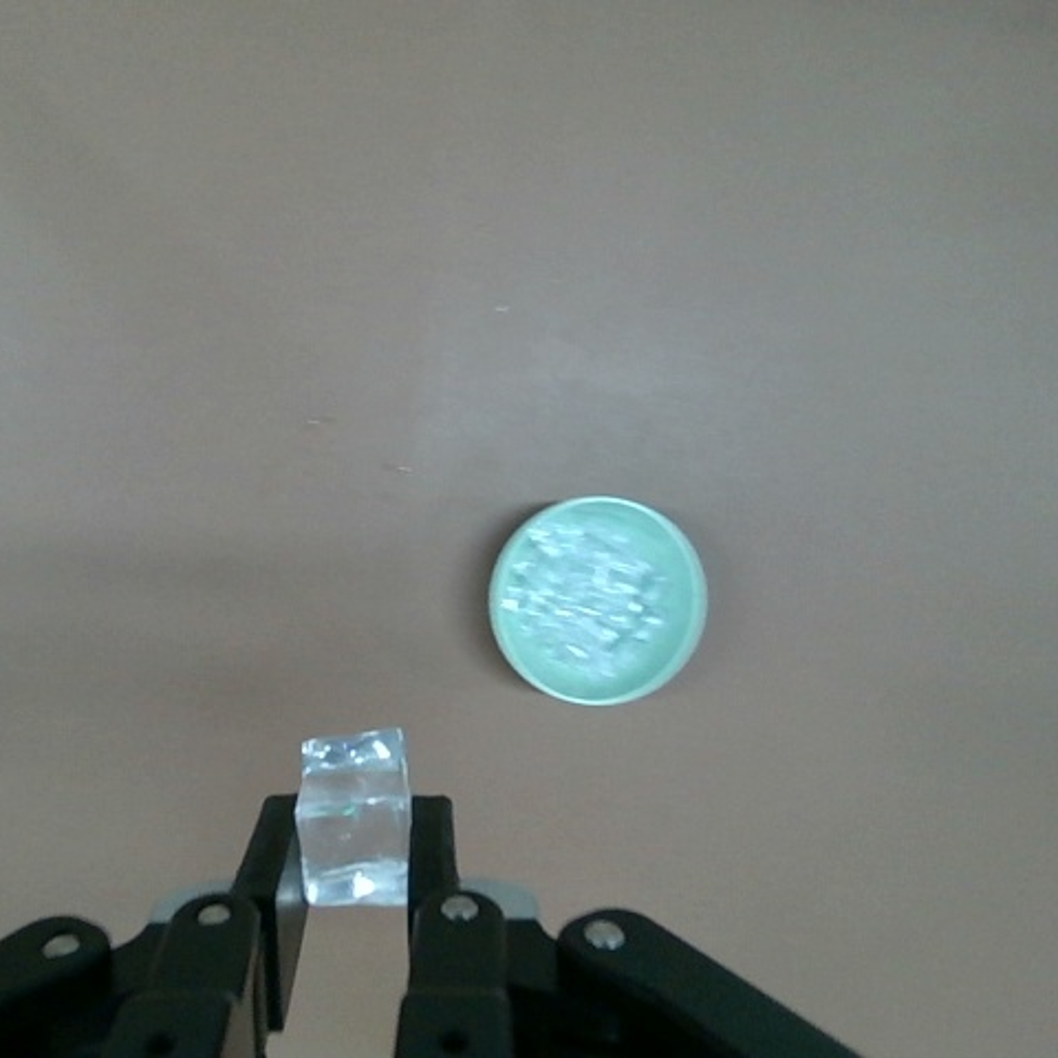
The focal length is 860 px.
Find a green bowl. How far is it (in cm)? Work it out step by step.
Pixel: (607, 541)
Opposite edges: (490, 600), (706, 600)
Apparent size = 706 - 490 = 216 px
Actual size ≈ 13.9 cm
Depth = focal length × actual size / apparent size = 860 × 13.9 / 216 = 55.3 cm
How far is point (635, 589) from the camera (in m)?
0.57
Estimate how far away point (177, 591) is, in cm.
59.6
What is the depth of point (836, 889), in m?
0.61
